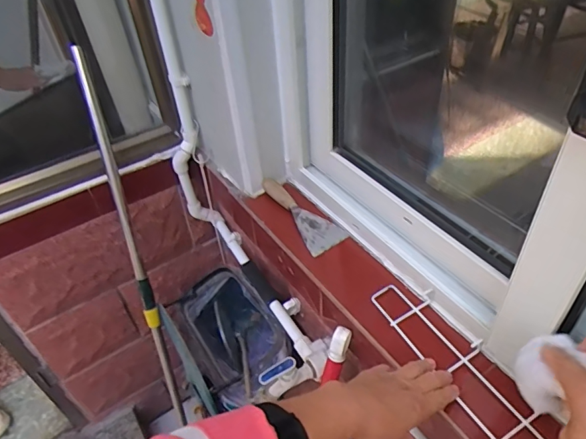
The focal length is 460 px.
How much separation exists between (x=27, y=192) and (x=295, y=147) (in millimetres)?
504

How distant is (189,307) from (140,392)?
0.549 meters

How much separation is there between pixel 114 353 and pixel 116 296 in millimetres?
202

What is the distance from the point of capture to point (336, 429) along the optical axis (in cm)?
39.2

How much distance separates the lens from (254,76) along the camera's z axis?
0.711 m

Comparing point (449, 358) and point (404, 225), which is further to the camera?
point (404, 225)

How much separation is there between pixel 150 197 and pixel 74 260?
20.2 cm

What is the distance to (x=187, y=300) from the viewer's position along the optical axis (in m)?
0.997

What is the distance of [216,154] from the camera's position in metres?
0.931

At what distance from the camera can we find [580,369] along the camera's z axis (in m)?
0.369

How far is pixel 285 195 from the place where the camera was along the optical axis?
31.84 inches

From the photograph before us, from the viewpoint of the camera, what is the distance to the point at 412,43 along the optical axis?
133.2 centimetres

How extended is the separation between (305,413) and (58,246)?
0.739 meters

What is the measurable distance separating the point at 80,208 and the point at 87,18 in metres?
0.445

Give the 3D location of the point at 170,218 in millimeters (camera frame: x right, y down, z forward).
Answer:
(-280, -2, 1056)

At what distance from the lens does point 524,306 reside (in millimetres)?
455

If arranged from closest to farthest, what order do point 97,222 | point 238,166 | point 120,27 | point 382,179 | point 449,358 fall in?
point 449,358, point 382,179, point 238,166, point 97,222, point 120,27

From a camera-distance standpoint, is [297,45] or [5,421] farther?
[5,421]

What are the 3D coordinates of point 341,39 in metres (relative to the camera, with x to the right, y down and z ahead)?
(0.072, -0.263, 0.664)

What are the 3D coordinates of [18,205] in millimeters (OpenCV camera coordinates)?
(-503, -25, 855)

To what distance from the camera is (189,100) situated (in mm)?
890

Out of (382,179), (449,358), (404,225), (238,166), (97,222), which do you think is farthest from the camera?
(97,222)

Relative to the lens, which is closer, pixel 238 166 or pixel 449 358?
pixel 449 358
